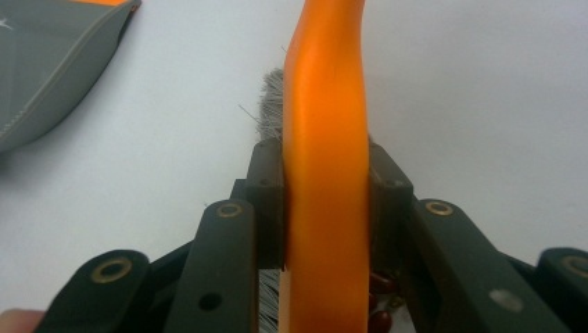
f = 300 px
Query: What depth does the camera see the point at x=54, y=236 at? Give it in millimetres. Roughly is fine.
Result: 183mm.
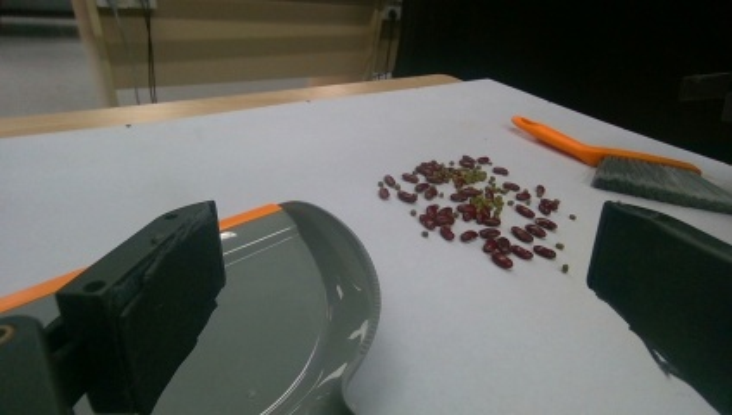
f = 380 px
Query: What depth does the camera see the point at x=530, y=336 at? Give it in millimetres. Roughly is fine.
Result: 204mm.
